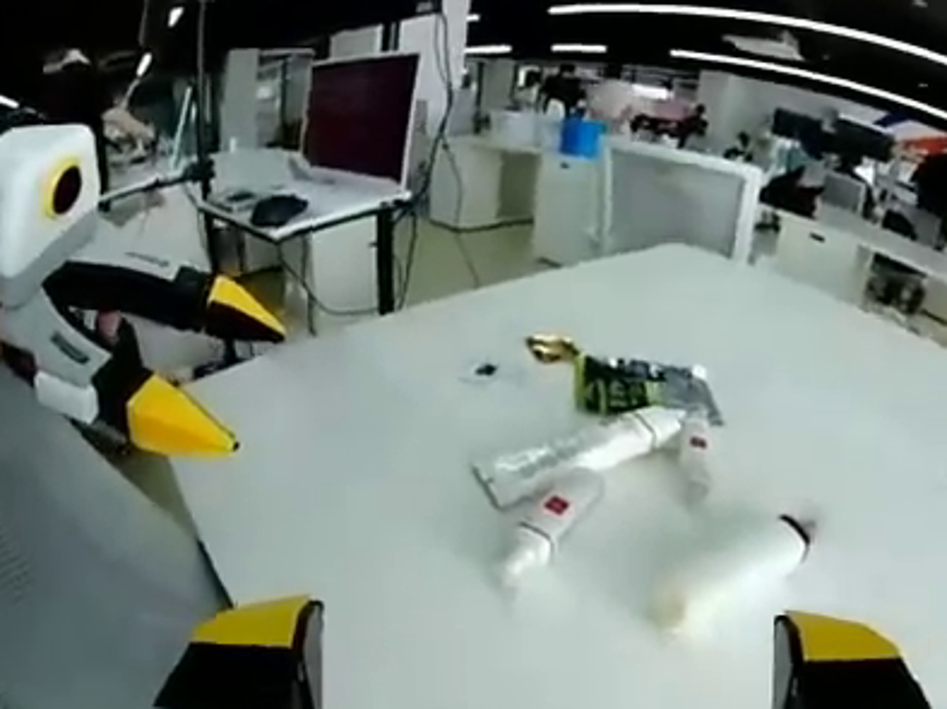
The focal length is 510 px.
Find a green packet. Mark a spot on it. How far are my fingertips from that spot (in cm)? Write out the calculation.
Where the fingertips would meet: at (579, 588), depth ≈ 12.8 cm
Green packet: at (614, 385), depth ≈ 55.2 cm
Ahead = object depth - fingertip depth = 55.2 - 12.8 = 42.4 cm
Right of the fingertips ≈ 7.3 cm
Down from the fingertips ≈ -5.0 cm
Straight-line distance = sqrt(ahead^2 + right^2 + down^2) = sqrt(42.4^2 + 7.3^2 + (-5.0)^2) = 43.3 cm
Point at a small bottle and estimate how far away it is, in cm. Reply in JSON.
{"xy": [570, 498], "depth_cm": 36.0}
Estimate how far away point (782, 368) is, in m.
0.648
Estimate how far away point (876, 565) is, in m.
0.340
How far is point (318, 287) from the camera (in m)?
1.975
